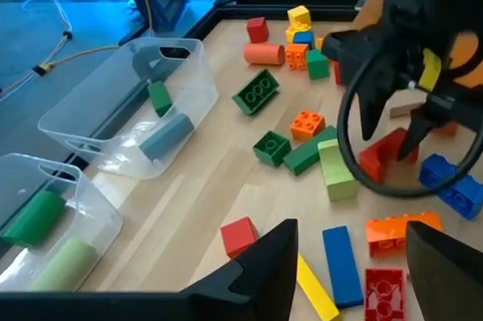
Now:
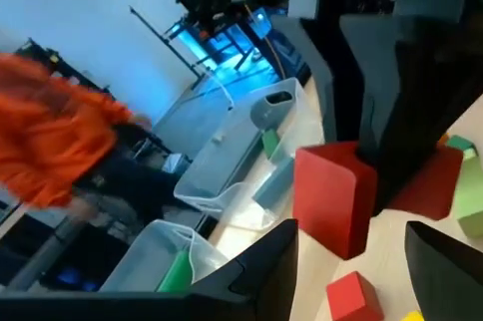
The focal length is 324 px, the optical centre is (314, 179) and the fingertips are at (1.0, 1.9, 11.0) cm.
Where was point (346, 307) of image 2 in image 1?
[238, 243]
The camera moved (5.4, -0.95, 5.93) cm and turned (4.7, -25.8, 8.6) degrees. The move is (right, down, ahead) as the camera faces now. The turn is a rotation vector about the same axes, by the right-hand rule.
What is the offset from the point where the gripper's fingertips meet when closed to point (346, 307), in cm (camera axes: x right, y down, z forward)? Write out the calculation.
Match in image 1: (238, 243)
Lens distortion: small
With the camera's turn undone = (238, 243) rotated by (-4.7, 25.8, -8.6) degrees = (399, 272)
Parallax in x = 399 - 346 = 53 px
Pixels from centre = 399 - 314 = 85 px
Depth = (focal length × move right - pixels from centre × move ahead) / parallax = (324 × 5.4 - 85 × 5.93) / 53 = (1749.6 - 504.05) / 53 = 1245.55 / 53 = 23.5 cm
Right of the camera = (x - centre x) × depth / focal length = (346 - 314) × 23.5 / 324 = 2.3 cm
Down from the camera = (y - centre y) × depth / focal length = (307 - 179) × 23.5 / 324 = 9.3 cm
From the fingertips = (right, down, depth) - fingertips = (2.3, 9.3, 23.5) - (1.0, 1.9, 11.0) = (1.3, 7.4, 12.5) cm
Would the fingertips close on that exact spot? no
